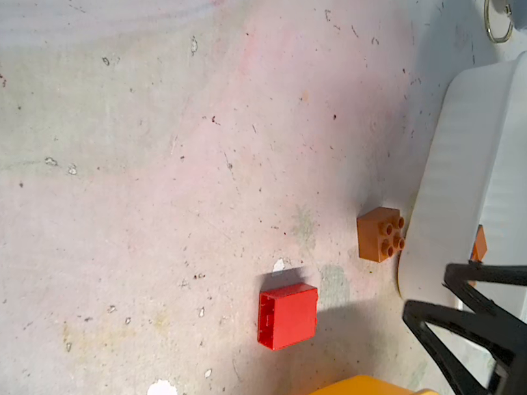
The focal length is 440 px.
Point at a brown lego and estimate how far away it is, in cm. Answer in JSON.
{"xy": [380, 226], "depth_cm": 33.0}
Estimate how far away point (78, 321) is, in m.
0.20
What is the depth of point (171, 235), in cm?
23.1
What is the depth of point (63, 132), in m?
0.19
